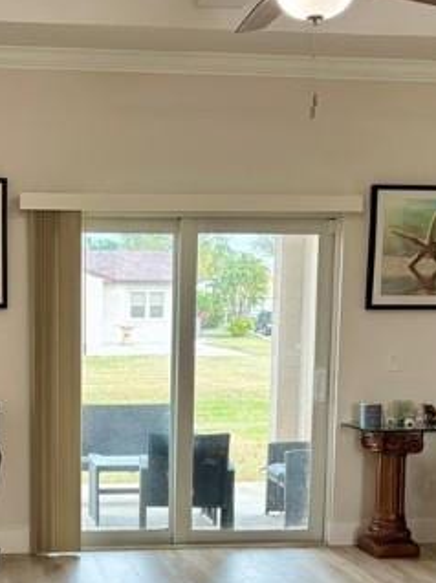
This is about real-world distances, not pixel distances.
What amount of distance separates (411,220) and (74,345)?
2.20 meters

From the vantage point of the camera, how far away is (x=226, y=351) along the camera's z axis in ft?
19.4

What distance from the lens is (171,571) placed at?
5290 mm

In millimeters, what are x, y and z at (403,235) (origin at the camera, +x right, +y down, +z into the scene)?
(1120, -320, 6113)

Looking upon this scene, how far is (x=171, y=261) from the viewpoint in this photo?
19.2 feet

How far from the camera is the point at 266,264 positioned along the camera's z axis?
600 centimetres

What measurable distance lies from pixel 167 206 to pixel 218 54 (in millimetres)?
900

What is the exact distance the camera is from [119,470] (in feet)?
19.0

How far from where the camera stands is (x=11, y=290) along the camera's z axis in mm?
5540

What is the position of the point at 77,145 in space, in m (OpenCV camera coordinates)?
(-0.82, -0.83, 5.67)

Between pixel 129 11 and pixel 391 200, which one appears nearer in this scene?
pixel 129 11

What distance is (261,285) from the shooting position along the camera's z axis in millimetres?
5976

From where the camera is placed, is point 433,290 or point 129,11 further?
point 433,290

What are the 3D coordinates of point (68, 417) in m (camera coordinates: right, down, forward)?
(-0.88, 0.73, 5.53)

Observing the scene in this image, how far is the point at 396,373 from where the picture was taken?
6.12 metres

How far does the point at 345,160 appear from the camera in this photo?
6.05 metres

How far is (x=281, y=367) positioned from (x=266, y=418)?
1.08 feet

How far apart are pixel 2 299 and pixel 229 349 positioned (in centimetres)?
142

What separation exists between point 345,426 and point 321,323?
2.15ft

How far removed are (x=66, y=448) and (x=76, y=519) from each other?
441 mm

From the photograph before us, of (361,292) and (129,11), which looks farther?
(361,292)
